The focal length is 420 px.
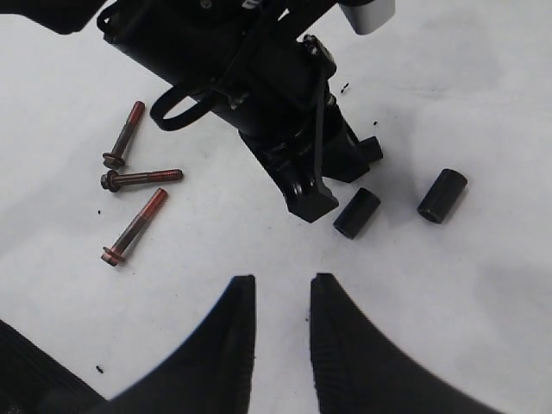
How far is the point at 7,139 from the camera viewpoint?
18.43 inches

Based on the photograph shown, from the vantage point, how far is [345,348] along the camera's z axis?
8.0 cm

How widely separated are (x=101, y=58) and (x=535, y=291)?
1.515ft

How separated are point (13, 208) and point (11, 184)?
0.030 meters

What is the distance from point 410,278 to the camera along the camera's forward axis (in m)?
0.277

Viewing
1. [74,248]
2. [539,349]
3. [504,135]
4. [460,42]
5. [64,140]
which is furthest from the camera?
[64,140]

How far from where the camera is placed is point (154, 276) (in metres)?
0.339

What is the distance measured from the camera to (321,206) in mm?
221

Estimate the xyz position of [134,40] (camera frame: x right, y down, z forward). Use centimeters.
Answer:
(-5.6, -5.6, 16.4)

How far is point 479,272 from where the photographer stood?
0.265m

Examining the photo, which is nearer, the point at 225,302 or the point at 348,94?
the point at 225,302

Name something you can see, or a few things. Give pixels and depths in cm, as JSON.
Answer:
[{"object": "sleeves", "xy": [358, 213], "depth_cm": 29.3}]

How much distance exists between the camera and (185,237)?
345 millimetres

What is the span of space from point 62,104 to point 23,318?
0.225 metres

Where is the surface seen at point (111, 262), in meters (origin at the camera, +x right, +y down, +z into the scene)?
(-0.137, 0.061, 0.343)

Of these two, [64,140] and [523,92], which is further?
[64,140]

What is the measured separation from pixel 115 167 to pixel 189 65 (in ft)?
0.801

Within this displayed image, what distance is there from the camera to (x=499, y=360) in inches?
9.59
